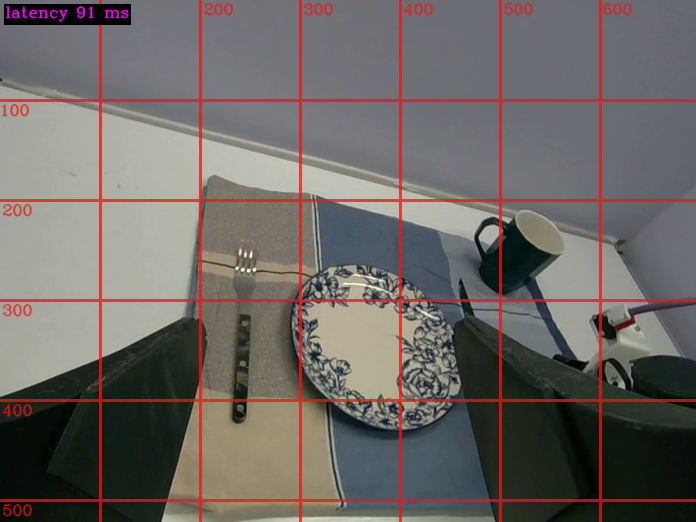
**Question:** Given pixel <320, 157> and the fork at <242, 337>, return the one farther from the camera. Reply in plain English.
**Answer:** Pixel <320, 157> is farther.

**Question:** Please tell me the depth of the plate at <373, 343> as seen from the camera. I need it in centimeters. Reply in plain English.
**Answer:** Around 52.6 cm.

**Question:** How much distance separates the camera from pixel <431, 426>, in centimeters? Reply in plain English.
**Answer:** 48.5 cm.

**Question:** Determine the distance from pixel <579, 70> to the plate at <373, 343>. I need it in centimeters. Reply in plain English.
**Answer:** Approximately 51.0 cm.

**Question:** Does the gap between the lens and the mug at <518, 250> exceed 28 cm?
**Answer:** yes

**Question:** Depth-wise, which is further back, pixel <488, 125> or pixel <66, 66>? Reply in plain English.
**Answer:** Pixel <488, 125>.

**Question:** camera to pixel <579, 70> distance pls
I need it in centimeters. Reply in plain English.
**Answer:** 66.9 cm from the camera.

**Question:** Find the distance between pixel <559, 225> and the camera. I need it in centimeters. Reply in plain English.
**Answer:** 91.1 cm.

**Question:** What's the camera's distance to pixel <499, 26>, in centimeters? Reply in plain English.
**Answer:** 61.0 cm or so.

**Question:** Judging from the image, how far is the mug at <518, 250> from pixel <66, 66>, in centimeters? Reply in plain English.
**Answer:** That's roughly 65.3 cm.

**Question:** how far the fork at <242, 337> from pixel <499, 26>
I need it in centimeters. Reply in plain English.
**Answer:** 52.2 cm

